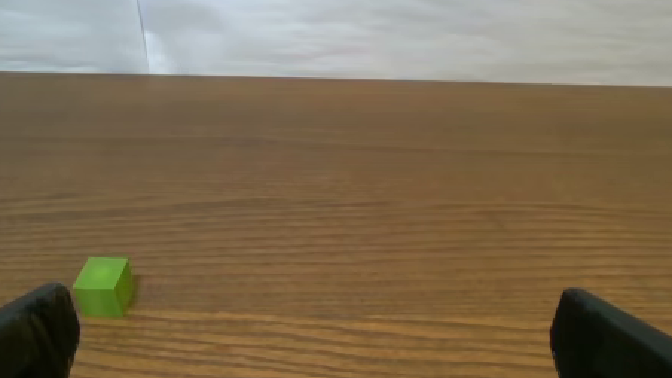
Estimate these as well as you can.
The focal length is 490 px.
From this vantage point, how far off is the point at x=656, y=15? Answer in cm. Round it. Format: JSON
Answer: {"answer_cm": 60}
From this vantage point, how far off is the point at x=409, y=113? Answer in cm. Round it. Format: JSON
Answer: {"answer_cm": 57}
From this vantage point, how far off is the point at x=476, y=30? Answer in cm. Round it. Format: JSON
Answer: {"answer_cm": 61}
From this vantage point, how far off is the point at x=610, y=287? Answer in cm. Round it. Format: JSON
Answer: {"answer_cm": 36}
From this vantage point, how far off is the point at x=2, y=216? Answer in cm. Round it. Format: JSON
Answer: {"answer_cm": 38}
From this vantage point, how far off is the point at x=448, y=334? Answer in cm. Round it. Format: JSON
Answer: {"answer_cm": 31}
